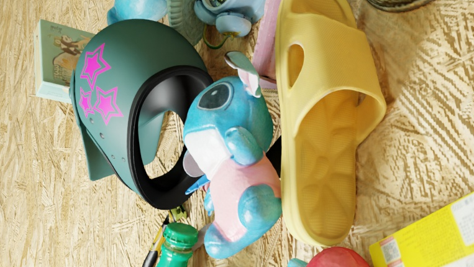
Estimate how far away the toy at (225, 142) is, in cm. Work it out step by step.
Opposite edges: (227, 52), (249, 245)
True size: about 20.4 cm
Size in the image = sqrt((249 - 227)^2 + (245 - 52)^2) = 194 px
Focal length: about 570 px
Depth = focal length * true size / size in the image = 570 * 20.4 / 194 = 59.9 cm
